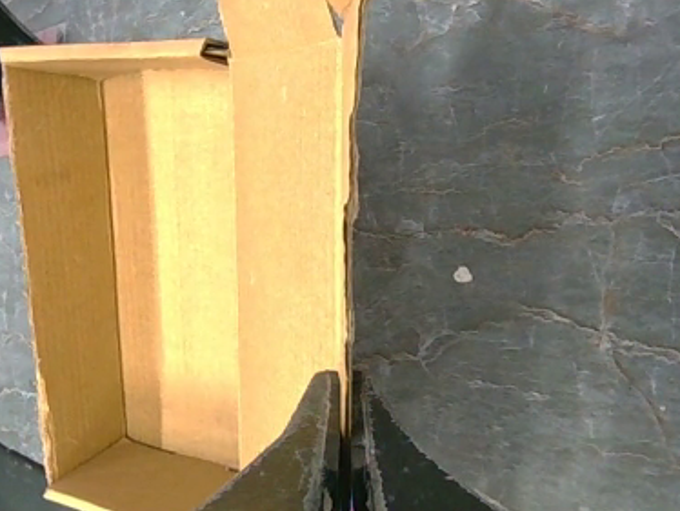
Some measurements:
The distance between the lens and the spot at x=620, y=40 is 23.8 centimeters.
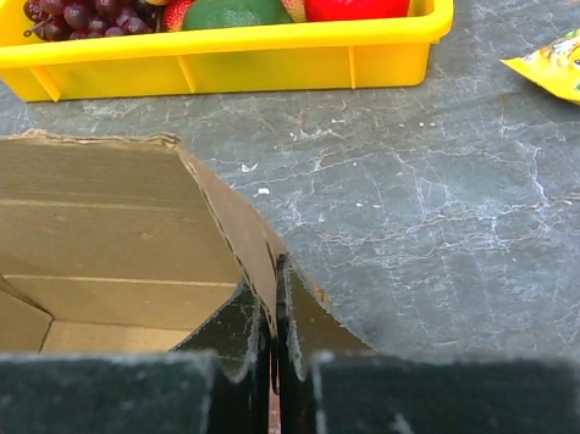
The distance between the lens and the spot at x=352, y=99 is 35.1 centimeters.
